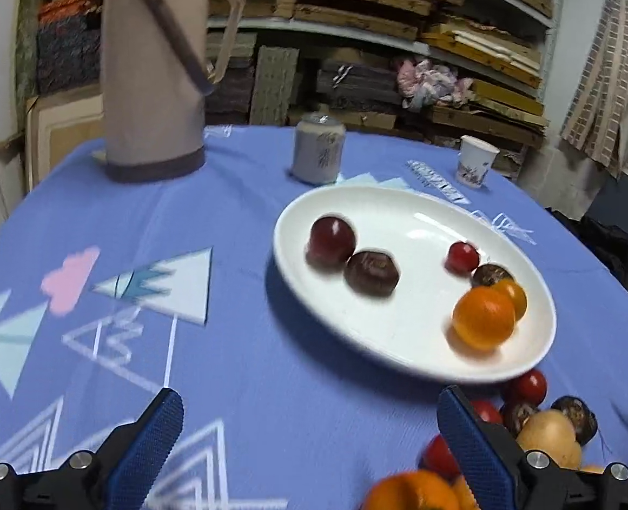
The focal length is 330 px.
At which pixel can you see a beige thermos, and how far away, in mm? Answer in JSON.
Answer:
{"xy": [156, 60], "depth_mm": 321}

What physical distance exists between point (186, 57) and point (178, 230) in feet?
0.706

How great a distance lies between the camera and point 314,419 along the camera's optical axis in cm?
17.2

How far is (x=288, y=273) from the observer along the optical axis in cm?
21.8

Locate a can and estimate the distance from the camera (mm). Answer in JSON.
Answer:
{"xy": [318, 155], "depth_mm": 415}

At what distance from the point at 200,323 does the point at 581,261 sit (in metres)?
0.534

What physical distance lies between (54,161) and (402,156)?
4.480ft

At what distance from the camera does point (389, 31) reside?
3.819 feet

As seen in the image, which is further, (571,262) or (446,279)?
(571,262)

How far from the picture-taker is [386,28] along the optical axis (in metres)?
1.154

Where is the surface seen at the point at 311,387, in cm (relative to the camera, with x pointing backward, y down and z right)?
(-19.0, 8.0, -0.2)

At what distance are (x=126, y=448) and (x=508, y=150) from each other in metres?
1.892

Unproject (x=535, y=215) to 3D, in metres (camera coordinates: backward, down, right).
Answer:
(-0.509, -0.085, 0.401)

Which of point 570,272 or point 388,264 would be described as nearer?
point 388,264

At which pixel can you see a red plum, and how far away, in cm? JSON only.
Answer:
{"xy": [332, 240], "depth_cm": 25.5}

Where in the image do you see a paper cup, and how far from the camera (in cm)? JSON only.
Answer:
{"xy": [475, 160], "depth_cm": 53.0}

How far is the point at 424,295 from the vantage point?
0.268 m

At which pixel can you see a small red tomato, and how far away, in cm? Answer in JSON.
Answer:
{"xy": [462, 256], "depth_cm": 28.8}

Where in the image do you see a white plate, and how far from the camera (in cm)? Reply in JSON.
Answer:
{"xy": [418, 347], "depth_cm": 21.8}

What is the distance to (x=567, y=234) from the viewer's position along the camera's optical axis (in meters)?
0.471

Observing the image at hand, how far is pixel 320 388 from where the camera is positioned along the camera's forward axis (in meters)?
0.190

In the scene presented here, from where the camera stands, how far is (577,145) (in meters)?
1.187

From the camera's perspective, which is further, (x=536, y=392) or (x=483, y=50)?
(x=483, y=50)
